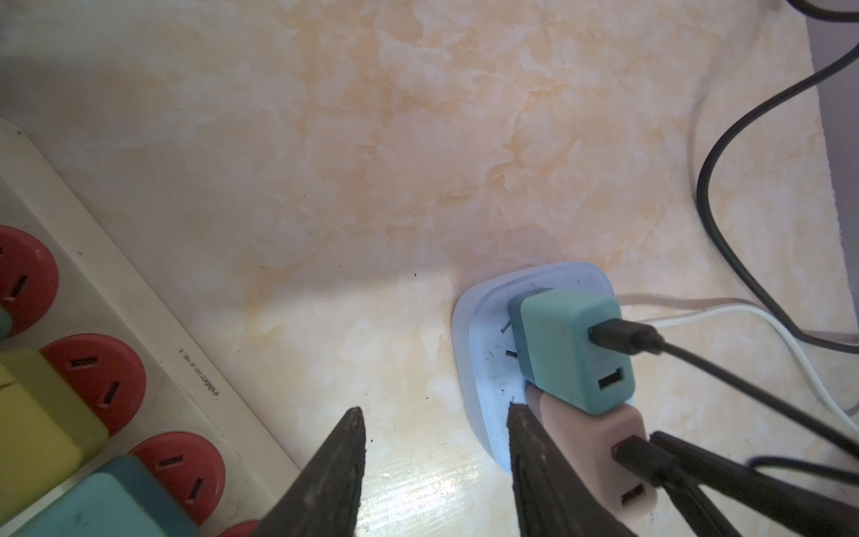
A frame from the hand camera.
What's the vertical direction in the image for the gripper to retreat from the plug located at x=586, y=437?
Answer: Up.
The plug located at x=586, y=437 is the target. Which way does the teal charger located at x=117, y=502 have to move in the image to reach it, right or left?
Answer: Right.
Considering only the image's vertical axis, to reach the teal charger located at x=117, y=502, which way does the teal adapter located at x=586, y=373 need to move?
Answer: Down.
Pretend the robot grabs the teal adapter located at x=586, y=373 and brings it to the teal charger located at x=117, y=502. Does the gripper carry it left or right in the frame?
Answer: Left.
